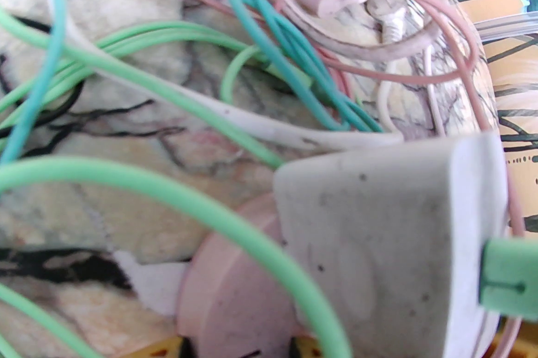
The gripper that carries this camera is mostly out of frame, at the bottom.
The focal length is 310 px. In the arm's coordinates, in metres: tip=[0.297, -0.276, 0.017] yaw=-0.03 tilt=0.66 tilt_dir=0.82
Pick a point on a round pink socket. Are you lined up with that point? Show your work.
Round pink socket: pixel (236, 314)
Going straight down, the gripper lands at: (224, 340)
Offset right in the picture ≈ 0.001 m
Offset up in the picture ≈ 0.012 m
Picture right, in the arm's axes = (cos(yaw), sin(yaw)) = (cos(-0.03), sin(-0.03)) = (1.000, -0.030)
Picture up, in the arm's axes = (-sin(yaw), cos(yaw)) = (0.030, 1.000)
Move = offset right × picture right + offset up × picture up = 0.001 × (1.000, -0.030) + 0.012 × (0.030, 1.000) = (0.001, 0.012) m
New position = tip + move = (0.297, -0.276) + (0.001, 0.012) = (0.298, -0.264) m
Length of the move = √(0.001² + 0.012²) = 0.012 m
Lined up (within 0.02 m)? 0.012 < 0.02, so yes
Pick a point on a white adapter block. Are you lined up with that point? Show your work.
White adapter block: pixel (390, 228)
Going straight down, the gripper lands at: (224, 340)
Offset right in the picture ≈ 0.007 m
Offset up in the picture ≈ 0.040 m
Picture right, in the arm's axes = (cos(yaw), sin(yaw)) = (cos(-0.03), sin(-0.03)) = (1.000, -0.030)
Picture up, in the arm's axes = (-sin(yaw), cos(yaw)) = (0.030, 1.000)
Move = offset right × picture right + offset up × picture up = 0.007 × (1.000, -0.030) + 0.040 × (0.030, 1.000) = (0.008, 0.040) m
New position = tip + move = (0.297, -0.276) + (0.008, 0.040) = (0.305, -0.236) m
Length of the move = √(0.008² + 0.040²) = 0.041 m
Lined up (within 0.02 m)? 0.041 ≥ 0.02, so no
